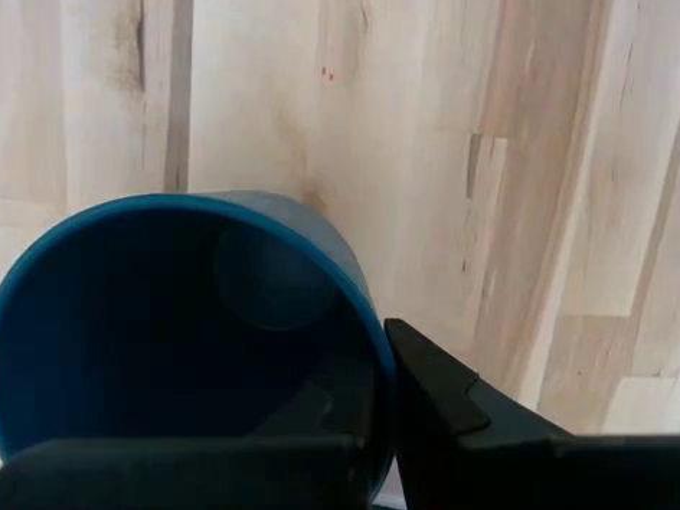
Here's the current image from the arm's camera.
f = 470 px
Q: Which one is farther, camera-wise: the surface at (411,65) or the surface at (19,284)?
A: surface at (411,65)
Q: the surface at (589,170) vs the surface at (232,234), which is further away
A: surface at (589,170)
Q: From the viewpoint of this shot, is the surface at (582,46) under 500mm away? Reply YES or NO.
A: YES
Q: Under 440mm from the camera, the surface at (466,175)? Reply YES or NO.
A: YES
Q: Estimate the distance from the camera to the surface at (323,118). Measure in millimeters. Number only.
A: 188
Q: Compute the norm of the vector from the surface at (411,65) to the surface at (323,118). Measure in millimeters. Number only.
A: 42
